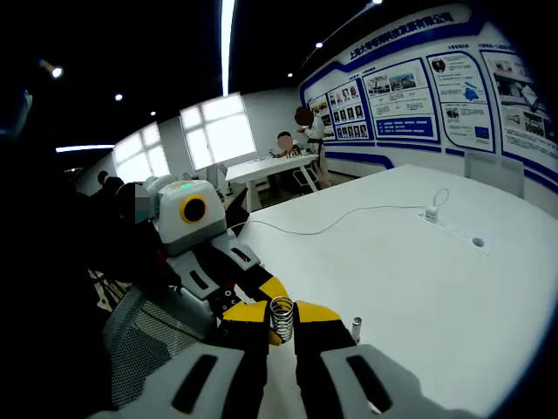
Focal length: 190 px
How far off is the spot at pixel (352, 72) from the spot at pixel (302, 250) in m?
3.2
